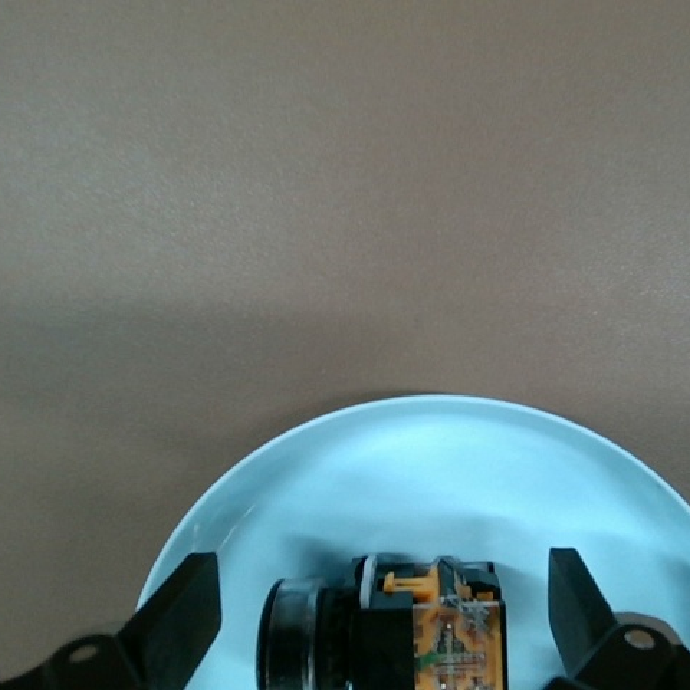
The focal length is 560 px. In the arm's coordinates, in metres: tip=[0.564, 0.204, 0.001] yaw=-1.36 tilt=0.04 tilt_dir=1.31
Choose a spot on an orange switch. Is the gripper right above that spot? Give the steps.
Orange switch: pixel (414, 633)
Where the gripper would land: (387, 561)
Error right in the image ≈ 0.009 m
Error up in the image ≈ -0.012 m
Image right, in the arm's axes = (cos(yaw), sin(yaw)) = (cos(-1.36), sin(-1.36)) = (0.209, -0.978)
Image up, in the arm's axes = (-sin(yaw), cos(yaw)) = (0.978, 0.209)
Move = error right · image right + error up · image up = 0.009 · (0.209, -0.978) + (-0.012) · (0.978, 0.209) = (-0.010, -0.011) m
Goal = tip + move = (0.564, 0.204) + (-0.010, -0.011) = (0.554, 0.193) m
Length of the move = √((-0.010)² + (-0.011)²) = 0.015 m
Lined up (within 0.02 m)? 0.015 < 0.02, so yes
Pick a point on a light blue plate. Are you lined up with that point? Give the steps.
Light blue plate: pixel (460, 460)
Where the gripper would land: (387, 561)
Error right in the image ≈ 0.021 m
Error up in the image ≈ 0.028 m
Image right, in the arm's axes = (cos(yaw), sin(yaw)) = (cos(-1.36), sin(-1.36)) = (0.209, -0.978)
Image up, in the arm's axes = (-sin(yaw), cos(yaw)) = (0.978, 0.209)
Move = error right · image right + error up · image up = 0.021 · (0.209, -0.978) + 0.028 · (0.978, 0.209) = (0.032, -0.015) m
Goal = tip + move = (0.564, 0.204) + (0.032, -0.015) = (0.596, 0.189) m
Length of the move = √(0.032² + (-0.015)²) = 0.035 m
Lined up (within 0.02 m)? 0.035 ≥ 0.02, so no
